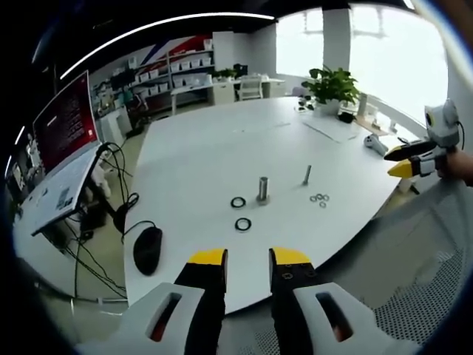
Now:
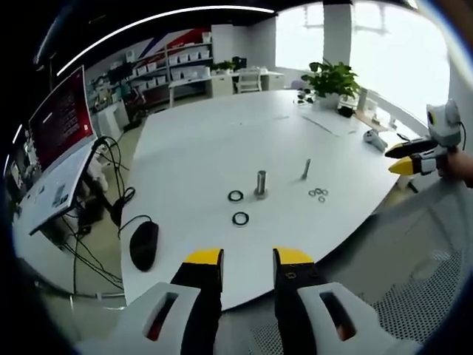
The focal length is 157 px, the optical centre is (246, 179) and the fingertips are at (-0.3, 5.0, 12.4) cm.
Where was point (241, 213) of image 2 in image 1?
[243, 218]
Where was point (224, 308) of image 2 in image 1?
[227, 311]
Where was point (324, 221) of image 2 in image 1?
[325, 226]
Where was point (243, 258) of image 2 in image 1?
[245, 263]
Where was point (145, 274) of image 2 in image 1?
[148, 278]
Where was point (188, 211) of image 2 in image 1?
[191, 217]
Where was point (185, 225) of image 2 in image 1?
[189, 230]
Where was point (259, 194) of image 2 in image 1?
[261, 200]
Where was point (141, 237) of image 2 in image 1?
[144, 242]
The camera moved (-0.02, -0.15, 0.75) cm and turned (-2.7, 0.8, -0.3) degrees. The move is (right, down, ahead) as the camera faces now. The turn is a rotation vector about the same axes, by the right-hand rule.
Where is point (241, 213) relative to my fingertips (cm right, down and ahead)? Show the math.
In image 1: (243, 218)
Lens distortion: small
Without the rotation = (243, 218) rotated by (2.7, -0.8, 0.3) degrees = (241, 210)
Disparity in y = 210 − 213 = -3 px, too small to triangulate
Depth ≈ 33.5 cm
Right of the camera = (x − centre x) × depth / focal length = (241 − 246) × 33.5 / 157 = -1.1 cm
Down from the camera = (y − centre y) × depth / focal length = (213 − 179) × 33.5 / 157 = 7.3 cm
From the fingertips = (right, down, depth) − fingertips = (-1.1, 7.3, 33.5) − (-0.3, 5.0, 12.4) = (-0.8, 2.3, 21.1) cm
Would the fingertips close on that exact spot? no
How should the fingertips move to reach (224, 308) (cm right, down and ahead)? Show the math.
In image 1: (227, 311)
Lens distortion: too large to triangulate
Depth ≈ 19.2 cm
Right of the camera ≈ -3.7 cm
Down from the camera ≈ 21.2 cm
From the fingertips = (right, down, depth) − fingertips = (-3.7, 21.2, 19.2) − (-0.3, 5.0, 12.4) = (-3.4, 16.2, 6.8) cm
Would the fingertips close on that exact spot? no
